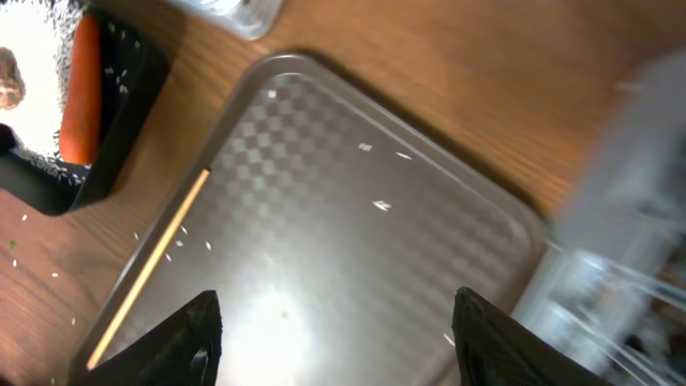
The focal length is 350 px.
Were the orange carrot dragged directly toward the gripper, would it drift right or left in this view?
Answer:
right
With respect to the orange carrot, does a rightward slide of the gripper in the camera image move it away from it or toward it?
Answer:
away from it
Should someone behind the camera, looking the same way, grab the black tray at x=56, y=196 with their left or right hand to avoid reaching across their body?
Answer:
left
